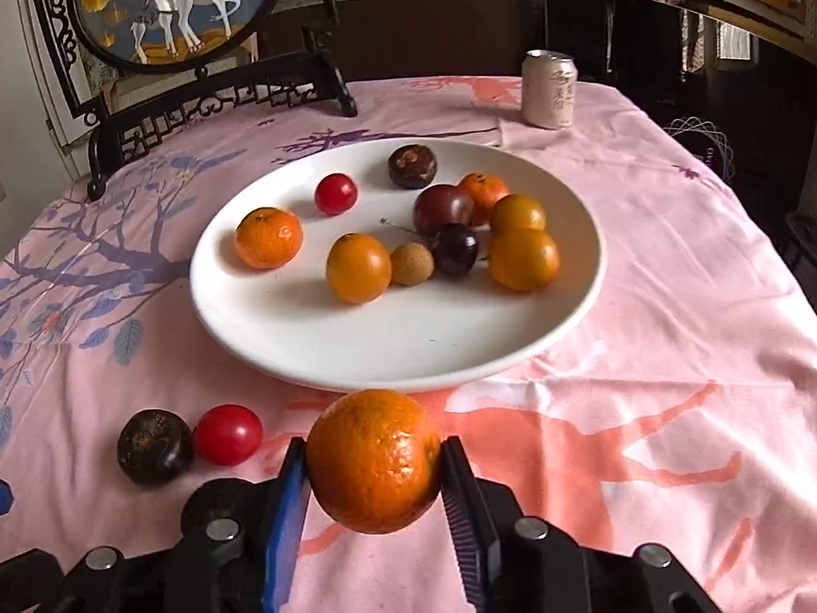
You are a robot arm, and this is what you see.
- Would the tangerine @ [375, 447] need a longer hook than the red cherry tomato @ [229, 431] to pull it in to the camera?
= no
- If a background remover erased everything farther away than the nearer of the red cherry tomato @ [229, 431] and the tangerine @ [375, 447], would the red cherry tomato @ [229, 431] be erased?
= yes
